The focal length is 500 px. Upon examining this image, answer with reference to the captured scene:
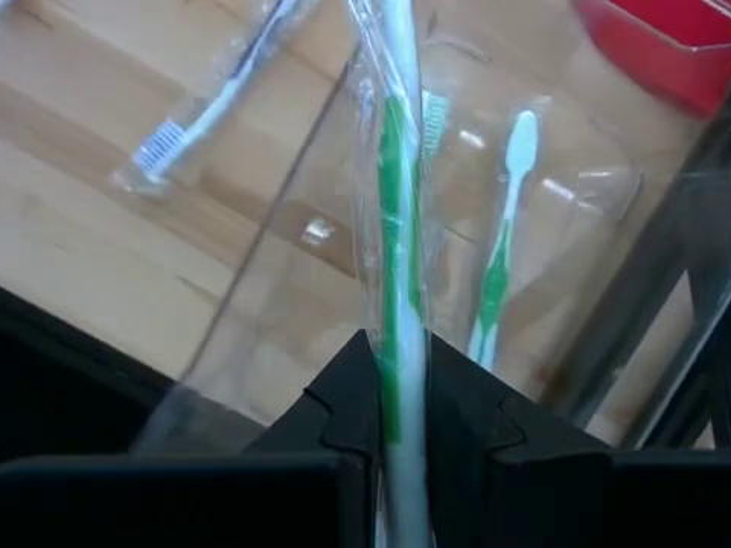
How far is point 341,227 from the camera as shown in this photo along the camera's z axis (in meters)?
0.259

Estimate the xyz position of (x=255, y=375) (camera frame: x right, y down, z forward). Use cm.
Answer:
(-6.0, 5.5, 26.8)

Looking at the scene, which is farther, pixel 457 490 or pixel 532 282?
pixel 532 282

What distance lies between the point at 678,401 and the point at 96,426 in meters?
0.310

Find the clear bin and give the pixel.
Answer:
(331, 274)

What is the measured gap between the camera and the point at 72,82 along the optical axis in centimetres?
24.6

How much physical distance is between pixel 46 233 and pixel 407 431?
251 mm

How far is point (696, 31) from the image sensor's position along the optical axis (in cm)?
24.8

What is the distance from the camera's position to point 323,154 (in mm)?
254

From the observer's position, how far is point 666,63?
250 mm

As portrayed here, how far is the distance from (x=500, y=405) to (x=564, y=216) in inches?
8.48

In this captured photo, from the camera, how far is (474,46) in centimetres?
24.9

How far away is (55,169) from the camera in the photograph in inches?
9.89

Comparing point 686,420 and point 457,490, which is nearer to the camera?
point 457,490

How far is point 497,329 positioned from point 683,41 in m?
0.173

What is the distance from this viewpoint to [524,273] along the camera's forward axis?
265mm

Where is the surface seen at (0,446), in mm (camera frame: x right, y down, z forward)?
(-204, 97, 270)
